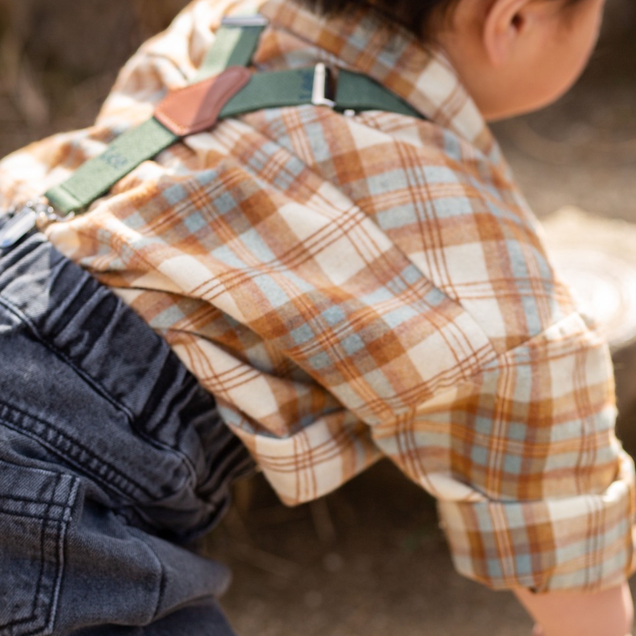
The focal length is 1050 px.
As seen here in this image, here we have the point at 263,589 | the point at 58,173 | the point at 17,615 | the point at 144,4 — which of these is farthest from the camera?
the point at 144,4

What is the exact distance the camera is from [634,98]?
244cm

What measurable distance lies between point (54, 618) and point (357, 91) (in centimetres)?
50

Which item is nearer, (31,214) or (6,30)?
(31,214)

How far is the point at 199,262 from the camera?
830 mm

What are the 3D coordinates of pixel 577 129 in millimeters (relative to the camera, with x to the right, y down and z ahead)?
(596, -432, 2394)

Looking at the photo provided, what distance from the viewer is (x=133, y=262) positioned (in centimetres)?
84

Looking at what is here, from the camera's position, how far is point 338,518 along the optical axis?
172 cm

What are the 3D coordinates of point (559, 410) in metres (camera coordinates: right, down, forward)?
(0.20, 0.08, 0.86)

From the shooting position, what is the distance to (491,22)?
93 cm

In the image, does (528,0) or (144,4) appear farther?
(144,4)

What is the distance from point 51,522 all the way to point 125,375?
5.1 inches

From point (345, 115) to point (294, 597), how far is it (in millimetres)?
950

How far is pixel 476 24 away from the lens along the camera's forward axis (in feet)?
3.11

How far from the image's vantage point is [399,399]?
32.8 inches

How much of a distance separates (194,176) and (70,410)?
0.70 ft

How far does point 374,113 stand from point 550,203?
4.25 feet

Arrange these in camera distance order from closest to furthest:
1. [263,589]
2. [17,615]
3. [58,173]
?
[17,615], [58,173], [263,589]

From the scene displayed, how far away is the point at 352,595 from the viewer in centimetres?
162

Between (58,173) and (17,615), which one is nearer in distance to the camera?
(17,615)

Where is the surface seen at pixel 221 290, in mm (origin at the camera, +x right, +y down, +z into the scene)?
(-75, -21, 820)

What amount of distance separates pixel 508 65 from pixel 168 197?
357 millimetres

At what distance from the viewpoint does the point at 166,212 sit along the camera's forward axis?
865mm
